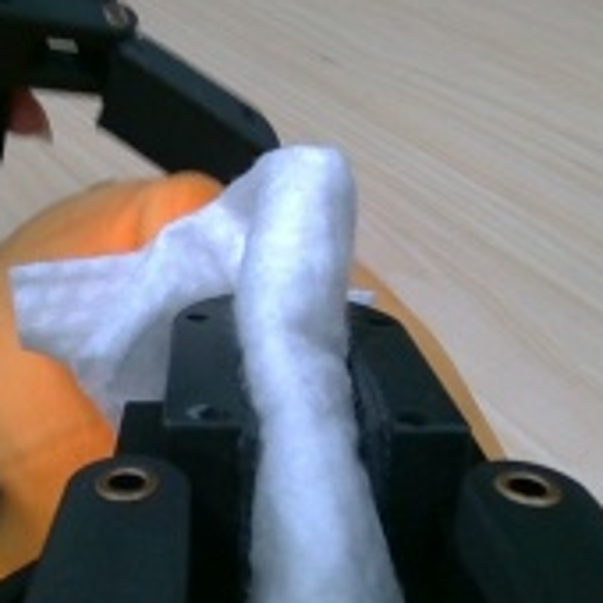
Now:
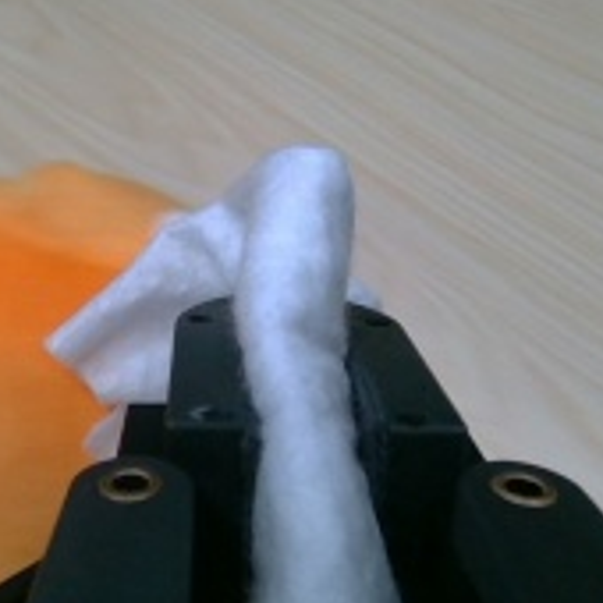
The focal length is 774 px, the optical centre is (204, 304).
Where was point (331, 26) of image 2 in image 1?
[529, 146]
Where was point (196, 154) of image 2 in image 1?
[396, 286]
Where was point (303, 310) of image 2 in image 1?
moved
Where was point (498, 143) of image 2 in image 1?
out of view
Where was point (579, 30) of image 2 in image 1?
out of view
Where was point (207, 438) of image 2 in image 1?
on the gripper
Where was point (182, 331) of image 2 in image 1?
on the gripper
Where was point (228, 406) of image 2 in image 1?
on the gripper
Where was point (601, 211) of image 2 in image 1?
out of view
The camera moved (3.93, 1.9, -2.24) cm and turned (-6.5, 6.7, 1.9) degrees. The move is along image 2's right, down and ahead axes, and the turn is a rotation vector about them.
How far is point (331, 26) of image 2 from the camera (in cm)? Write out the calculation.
In image 1: (529, 146)
Lens distortion: small
Corrected for the turn = (529, 146) rotated by (6.5, -6.7, -1.9) degrees = (428, 51)
Shift in x = 428 − 331 = 97 px
Pixels from centre = 428 − 204 = 224 px
Depth = (focal length × move right − pixels from centre × move ahead) / shift = (774 × 3.93 − 224 × (-2.24)) / 97 = (3041.82 − (-501.76)) / 97 = 3543.58 / 97 = 36.5 cm
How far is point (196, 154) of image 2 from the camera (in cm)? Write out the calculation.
In image 1: (396, 286)
Lens distortion: small
Corrected for the turn = (396, 286) rotated by (6.5, -6.7, -1.9) degrees = (301, 194)
Shift in x = 301 − 196 = 105 px
Pixels from centre = 301 − 204 = 97 px
Depth = (focal length × move right − pixels from centre × move ahead) / shift = (774 × 3.93 − 97 × (-2.24)) / 105 = (3041.82 − (-217.28)) / 105 = 3259.1 / 105 = 31.0 cm
